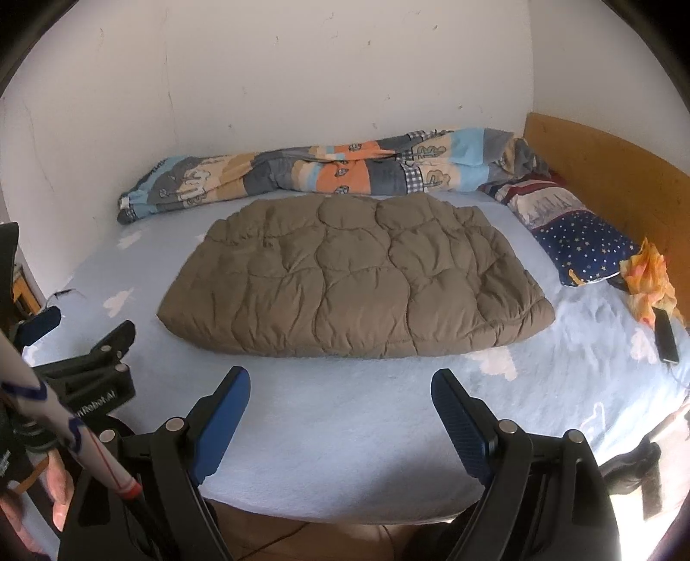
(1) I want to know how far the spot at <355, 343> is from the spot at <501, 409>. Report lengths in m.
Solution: 0.196 metres
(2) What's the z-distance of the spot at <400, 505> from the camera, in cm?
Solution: 19.7 centimetres
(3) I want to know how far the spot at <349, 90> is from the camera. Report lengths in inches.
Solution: 37.8 inches
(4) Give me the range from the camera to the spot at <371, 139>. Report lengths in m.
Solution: 1.121 metres
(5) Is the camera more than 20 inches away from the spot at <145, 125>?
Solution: yes
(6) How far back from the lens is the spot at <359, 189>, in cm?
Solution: 78.2 centimetres
